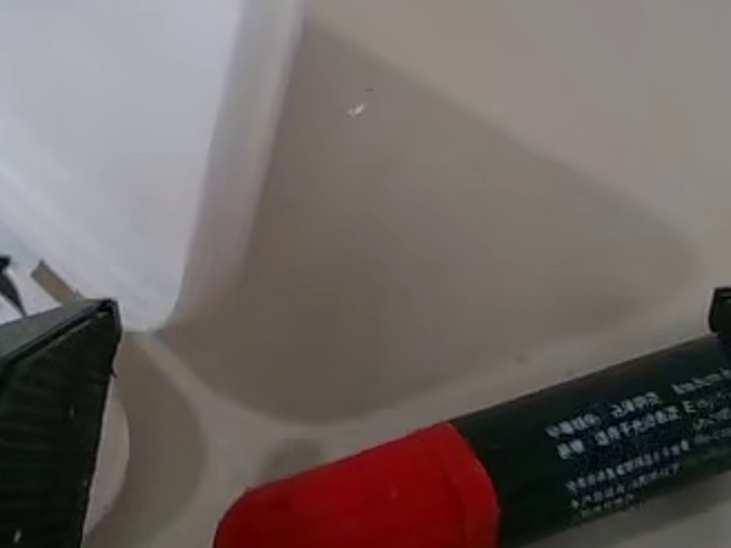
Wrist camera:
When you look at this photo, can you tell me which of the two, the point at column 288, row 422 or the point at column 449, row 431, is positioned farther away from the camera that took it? The farther one is the point at column 288, row 422.
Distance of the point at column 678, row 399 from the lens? That's 11.8 cm.
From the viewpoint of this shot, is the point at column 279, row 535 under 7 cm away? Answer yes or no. No
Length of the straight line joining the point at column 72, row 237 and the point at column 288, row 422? About 4.7 cm apart.
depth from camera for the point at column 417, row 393 Roughly 14.0 cm.
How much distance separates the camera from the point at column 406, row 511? It's 10.8 cm away.
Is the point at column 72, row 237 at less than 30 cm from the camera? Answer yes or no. Yes
